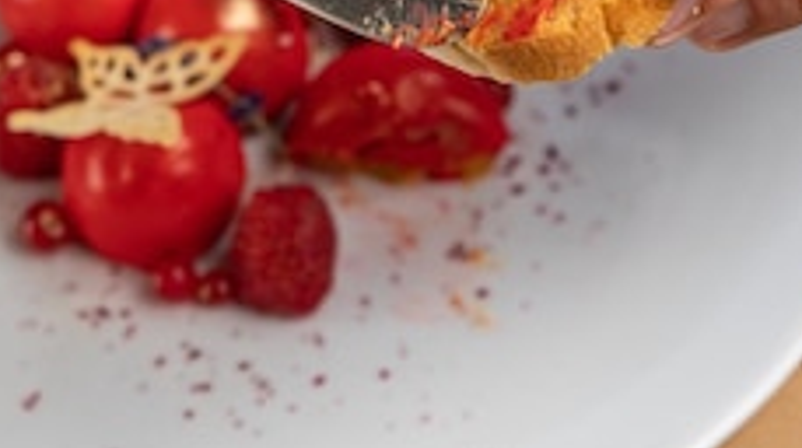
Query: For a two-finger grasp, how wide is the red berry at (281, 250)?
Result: 2.1 centimetres
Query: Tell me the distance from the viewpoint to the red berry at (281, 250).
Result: 72.0 centimetres
